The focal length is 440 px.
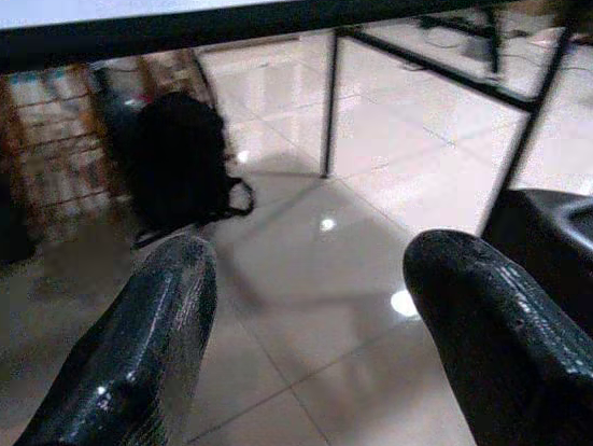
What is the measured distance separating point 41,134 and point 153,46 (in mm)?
997

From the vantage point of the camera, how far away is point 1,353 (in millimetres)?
844

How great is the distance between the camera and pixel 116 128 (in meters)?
1.061

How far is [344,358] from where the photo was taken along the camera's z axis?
87.0 cm

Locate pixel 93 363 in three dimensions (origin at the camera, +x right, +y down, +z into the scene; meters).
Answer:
(-0.028, 0.020, 0.059)

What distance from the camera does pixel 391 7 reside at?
1.371ft

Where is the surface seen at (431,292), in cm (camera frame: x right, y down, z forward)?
(2.9, 1.5, 9.3)

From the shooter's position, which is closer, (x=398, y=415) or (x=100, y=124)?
(x=398, y=415)

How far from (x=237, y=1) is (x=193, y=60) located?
92.2cm

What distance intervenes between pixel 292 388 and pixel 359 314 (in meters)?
0.221

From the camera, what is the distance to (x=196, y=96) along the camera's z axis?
1140 mm

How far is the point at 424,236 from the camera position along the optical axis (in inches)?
3.83

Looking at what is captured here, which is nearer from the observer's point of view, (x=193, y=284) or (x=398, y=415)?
(x=193, y=284)

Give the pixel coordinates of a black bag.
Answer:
[183,162]

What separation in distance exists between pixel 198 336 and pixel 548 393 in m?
0.057

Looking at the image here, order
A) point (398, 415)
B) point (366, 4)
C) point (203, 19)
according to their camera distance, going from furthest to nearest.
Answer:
1. point (398, 415)
2. point (366, 4)
3. point (203, 19)

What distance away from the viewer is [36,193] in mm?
1049

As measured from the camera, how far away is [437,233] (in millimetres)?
96
